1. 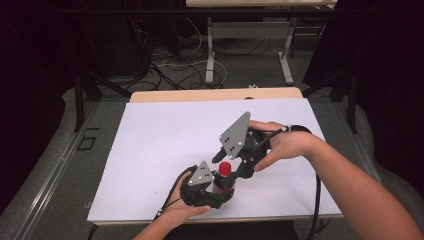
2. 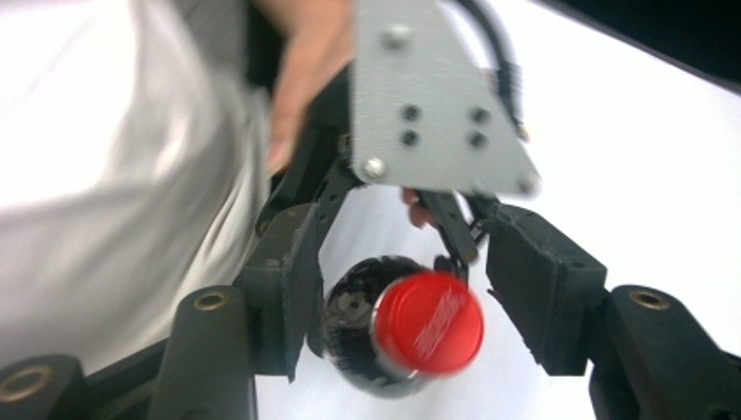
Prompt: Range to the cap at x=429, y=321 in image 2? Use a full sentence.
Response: Relative to the camera, the cap at x=429, y=321 in image 2 sits at a depth of 122mm.

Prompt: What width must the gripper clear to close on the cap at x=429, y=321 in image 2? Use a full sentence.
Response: Side to side, the width of the cap at x=429, y=321 in image 2 is about 36mm.

